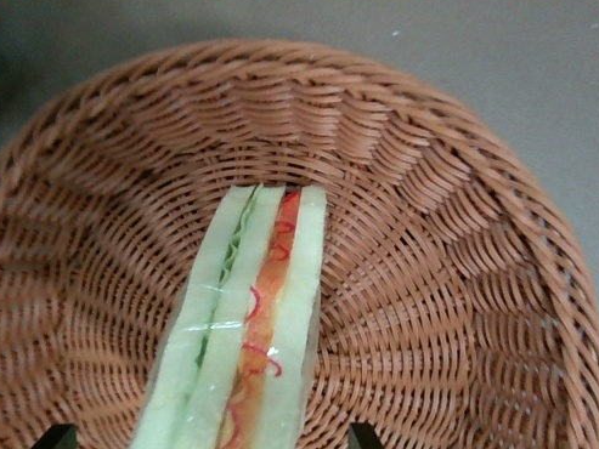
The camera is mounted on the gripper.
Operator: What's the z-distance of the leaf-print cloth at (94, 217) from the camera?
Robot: I can't spot any leaf-print cloth.
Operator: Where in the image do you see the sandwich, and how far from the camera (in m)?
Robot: (250, 333), 0.160 meters
